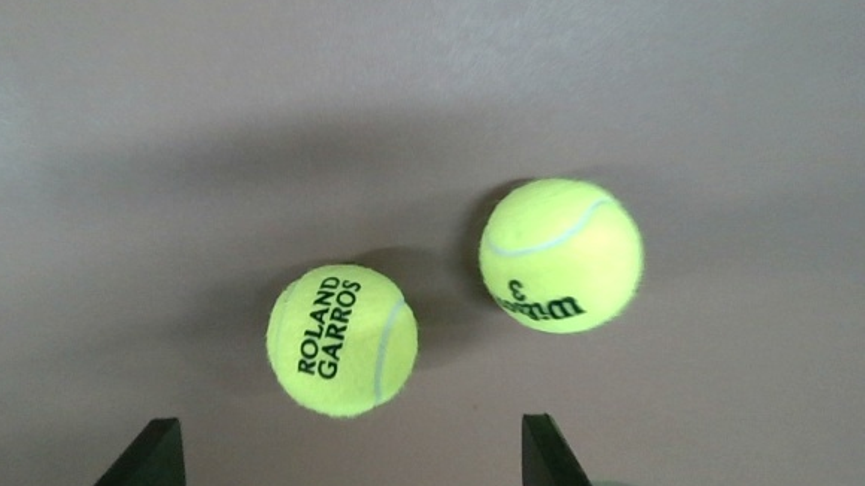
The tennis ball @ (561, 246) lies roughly 4 inches from the fingertips.
